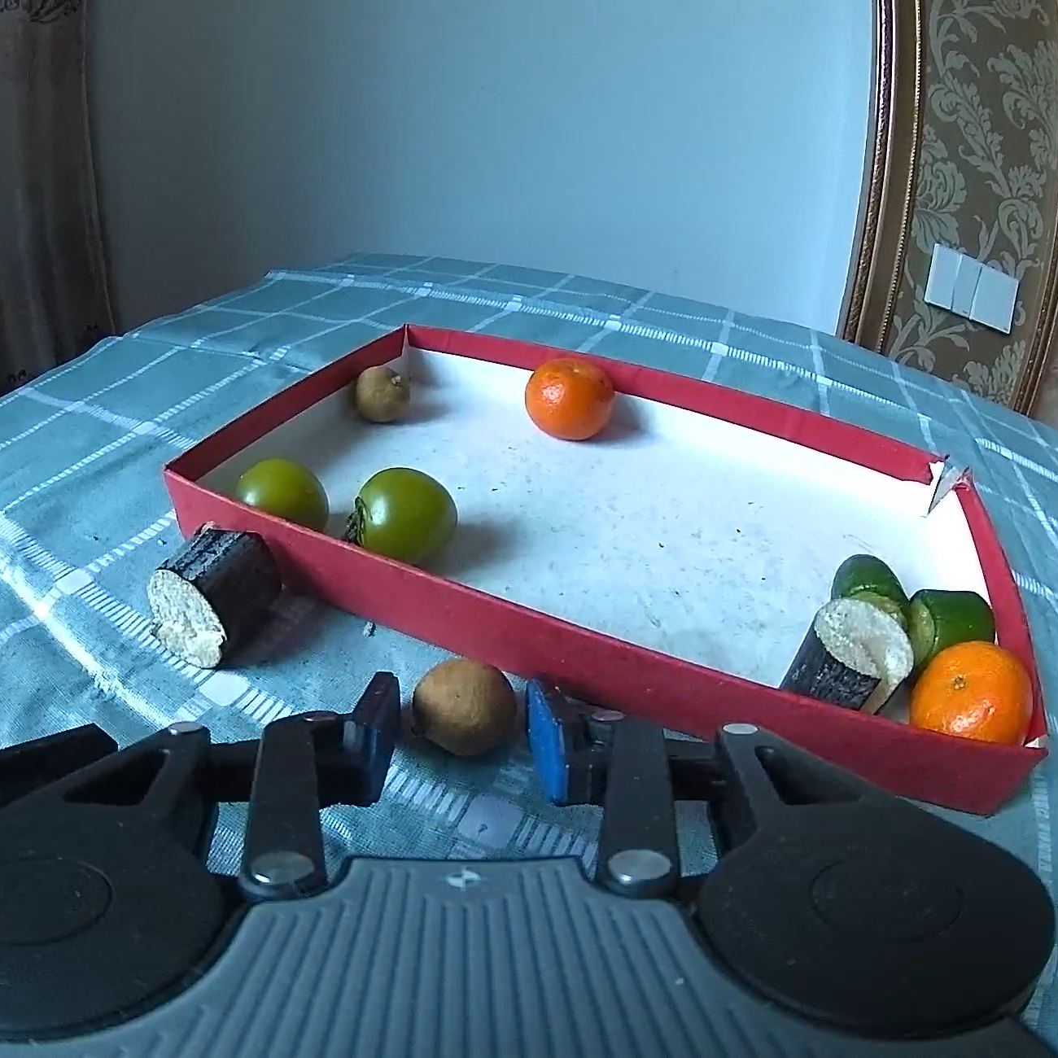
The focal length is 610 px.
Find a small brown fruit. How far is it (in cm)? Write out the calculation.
Location: (465, 706)
Edge pixels: (418, 683), (513, 730)
Size in pixels = sqrt((513 - 418)**2 + (730 - 683)**2) = 106 px
Actual size ~ 2.8 cm
Depth = focal length * actual size / size in pixels = 610 * 2.8 / 106 = 16.1 cm
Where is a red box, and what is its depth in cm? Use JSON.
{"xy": [958, 773], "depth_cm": 12.1}
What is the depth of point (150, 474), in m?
0.274
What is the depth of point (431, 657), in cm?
18.5
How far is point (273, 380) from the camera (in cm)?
36.1
